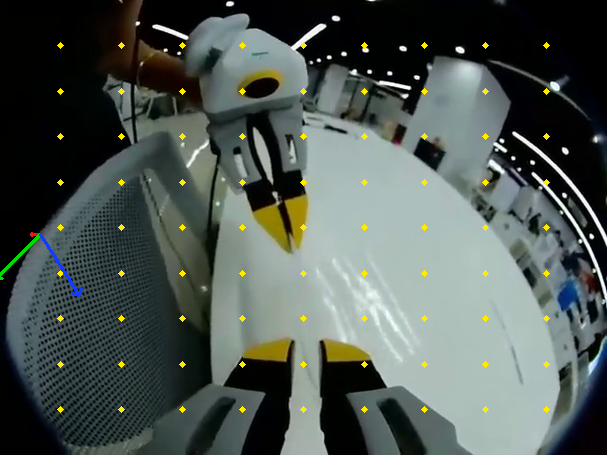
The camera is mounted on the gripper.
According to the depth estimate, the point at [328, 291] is twenty-five centimetres from the camera.
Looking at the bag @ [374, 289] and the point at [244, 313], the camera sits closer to the point at [244, 313].
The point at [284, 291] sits twenty-three centimetres from the camera.
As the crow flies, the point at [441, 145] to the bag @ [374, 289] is two hundred eighty-six centimetres.
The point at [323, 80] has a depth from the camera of four hundred two centimetres.
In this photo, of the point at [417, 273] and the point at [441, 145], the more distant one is the point at [441, 145].
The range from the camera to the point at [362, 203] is forty-four centimetres.
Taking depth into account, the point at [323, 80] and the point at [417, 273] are five hundred seventy-two centimetres apart.
